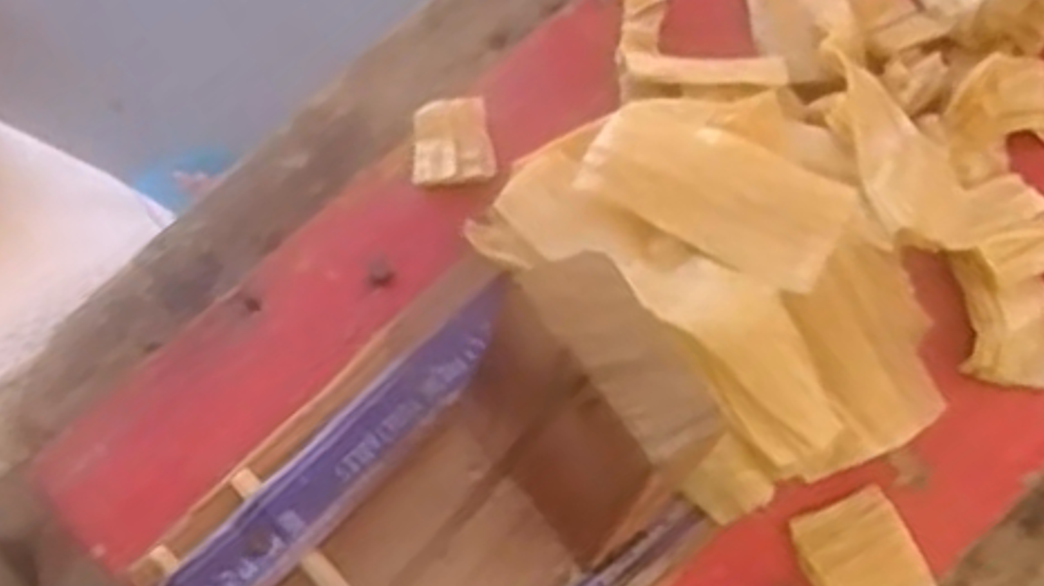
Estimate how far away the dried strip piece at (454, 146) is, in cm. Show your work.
Edge pixels: (452, 97), (452, 184)
Actual span ≈ 2.2 cm
Apparent span = 184 - 97 = 87 px
Focal length ≈ 1300 px
Distance from the camera = focal length · actual span / apparent span = 1300 · 2.2 / 87 = 32.9 cm
